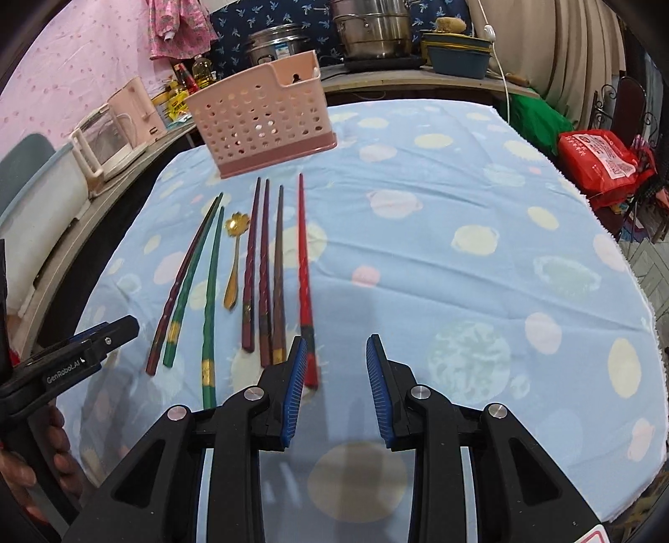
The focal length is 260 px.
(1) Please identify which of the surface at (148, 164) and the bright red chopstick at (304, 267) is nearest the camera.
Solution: bright red chopstick at (304, 267)
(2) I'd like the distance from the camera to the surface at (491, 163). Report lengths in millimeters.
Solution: 239
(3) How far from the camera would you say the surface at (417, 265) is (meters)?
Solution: 0.177
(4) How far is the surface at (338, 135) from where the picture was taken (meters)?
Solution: 0.349
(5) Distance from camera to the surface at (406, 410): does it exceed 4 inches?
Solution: No.
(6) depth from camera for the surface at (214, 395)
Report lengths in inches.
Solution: 5.8
